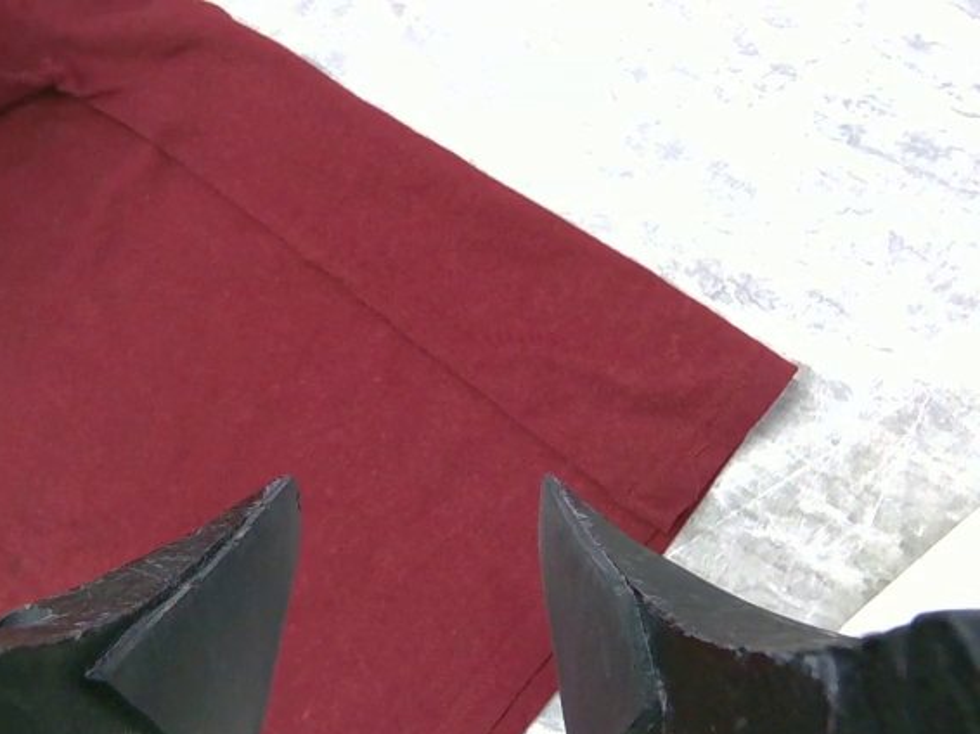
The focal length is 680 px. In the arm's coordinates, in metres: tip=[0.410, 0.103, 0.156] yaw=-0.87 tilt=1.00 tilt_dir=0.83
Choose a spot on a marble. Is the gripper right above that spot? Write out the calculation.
Marble: pixel (774, 151)
Spot straight below the gripper: (497, 492)
Error right in the picture: about 0.116 m
Error up in the picture: about 0.139 m
Picture right, in the arm's axes = (cos(yaw), sin(yaw)) = (cos(-0.87), sin(-0.87)) = (0.645, -0.764)
Picture up, in the arm's axes = (-sin(yaw), cos(yaw)) = (0.764, 0.645)
Move = error right * picture right + error up * picture up = 0.116 * (0.645, -0.764) + 0.139 * (0.764, 0.645) = (0.181, 0.001) m
New position = tip + move = (0.410, 0.103) + (0.181, 0.001) = (0.591, 0.104) m
Distance to move = sqrt(0.181^2 + 0.001^2) = 0.181 m
Lined up (within 0.02 m)? 0.181 >= 0.02, so no
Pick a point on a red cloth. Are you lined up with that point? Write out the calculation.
Red cloth: pixel (177, 277)
Spot straight below the gripper: (497, 492)
Error right in the picture: about -0.152 m
Error up in the picture: about 0.102 m
Picture right, in the arm's axes = (cos(yaw), sin(yaw)) = (cos(-0.87), sin(-0.87)) = (0.645, -0.764)
Picture up, in the arm's axes = (-sin(yaw), cos(yaw)) = (0.764, 0.645)
Move = error right * picture right + error up * picture up = -0.152 * (0.645, -0.764) + 0.102 * (0.764, 0.645) = (-0.020, 0.182) m
New position = tip + move = (0.410, 0.103) + (-0.020, 0.182) = (0.390, 0.285) m
Distance to move = sqrt((-0.020)^2 + 0.182^2) = 0.183 m
Lined up (within 0.02 m)? 0.183 >= 0.02, so no
